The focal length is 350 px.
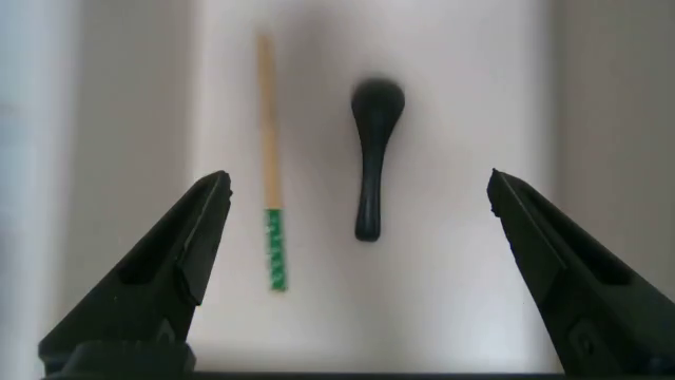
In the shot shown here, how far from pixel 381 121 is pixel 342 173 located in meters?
0.06

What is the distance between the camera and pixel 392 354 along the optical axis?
1.038 ft

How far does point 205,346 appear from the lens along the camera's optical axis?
12.87 inches

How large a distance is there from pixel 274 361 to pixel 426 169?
0.23 metres

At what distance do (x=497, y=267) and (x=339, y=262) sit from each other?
14.2 centimetres

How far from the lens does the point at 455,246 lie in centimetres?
31.1

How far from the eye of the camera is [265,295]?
32.6 centimetres

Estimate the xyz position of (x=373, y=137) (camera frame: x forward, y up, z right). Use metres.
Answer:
(0.317, 0.048, 0.035)

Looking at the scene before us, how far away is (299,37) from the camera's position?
326 millimetres

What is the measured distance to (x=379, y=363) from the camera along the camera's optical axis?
318 mm

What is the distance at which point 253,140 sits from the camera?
33.5 cm

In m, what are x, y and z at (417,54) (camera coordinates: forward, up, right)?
(0.312, 0.124, 0.074)

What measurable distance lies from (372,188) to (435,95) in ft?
0.34

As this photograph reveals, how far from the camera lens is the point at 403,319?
31.4 cm

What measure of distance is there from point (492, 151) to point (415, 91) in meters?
0.09

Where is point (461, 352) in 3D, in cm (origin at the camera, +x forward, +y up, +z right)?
(31.1, -14.7, 11.4)

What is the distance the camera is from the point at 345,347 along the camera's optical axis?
31.9 centimetres

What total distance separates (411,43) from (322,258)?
0.21 metres
